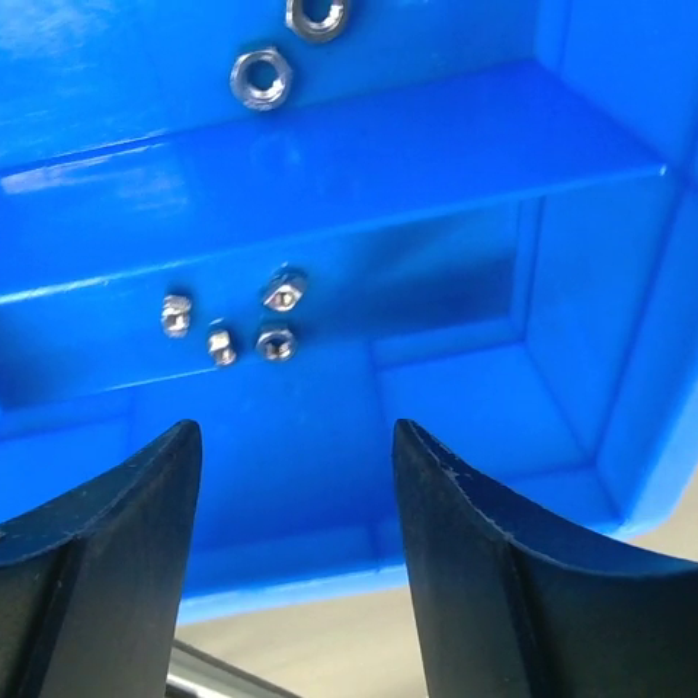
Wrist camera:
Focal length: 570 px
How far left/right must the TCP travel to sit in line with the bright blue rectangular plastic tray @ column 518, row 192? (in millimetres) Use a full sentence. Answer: The lateral shift required before the jaws line up with the bright blue rectangular plastic tray @ column 518, row 192 is 41 millimetres right.
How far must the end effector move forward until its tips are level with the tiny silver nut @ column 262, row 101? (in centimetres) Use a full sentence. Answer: The forward offset of the tiny silver nut @ column 262, row 101 from the gripper's fingertips along the gripper's axis is 5 centimetres.
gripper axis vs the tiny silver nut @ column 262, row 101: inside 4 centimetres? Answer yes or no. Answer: no
